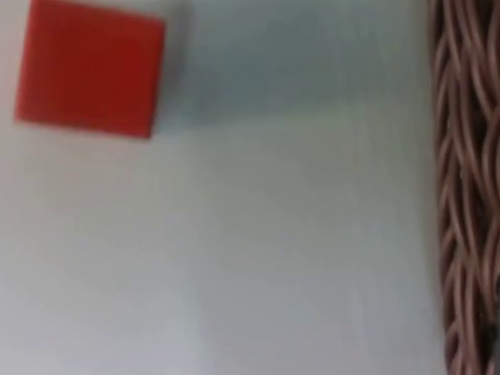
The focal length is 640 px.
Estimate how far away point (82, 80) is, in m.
0.149
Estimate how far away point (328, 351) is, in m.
0.197
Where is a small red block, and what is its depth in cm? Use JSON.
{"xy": [91, 59], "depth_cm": 15.0}
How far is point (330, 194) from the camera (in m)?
0.199
